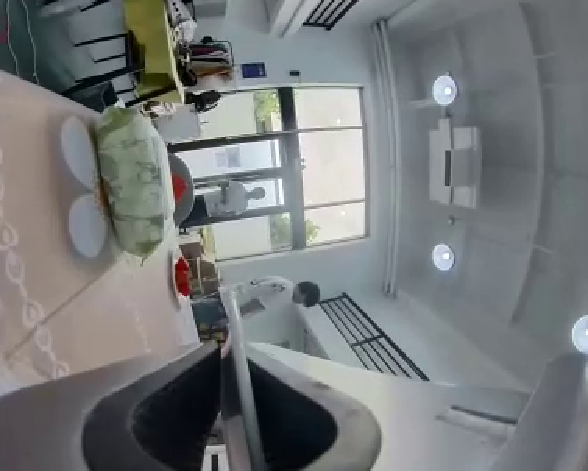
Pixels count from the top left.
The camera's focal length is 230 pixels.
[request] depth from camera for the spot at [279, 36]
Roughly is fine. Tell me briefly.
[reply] Close to 3.7 meters.
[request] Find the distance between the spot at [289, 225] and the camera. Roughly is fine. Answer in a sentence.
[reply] I'd estimate 5.1 meters.
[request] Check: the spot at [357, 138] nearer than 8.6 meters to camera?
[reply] Yes.
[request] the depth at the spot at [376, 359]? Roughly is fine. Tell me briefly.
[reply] 4.0 meters from the camera.
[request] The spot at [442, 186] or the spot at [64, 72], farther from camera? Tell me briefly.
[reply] Farther: the spot at [442, 186]
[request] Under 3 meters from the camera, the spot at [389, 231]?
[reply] No.
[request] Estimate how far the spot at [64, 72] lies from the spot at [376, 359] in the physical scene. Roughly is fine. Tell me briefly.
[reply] 5.4 meters
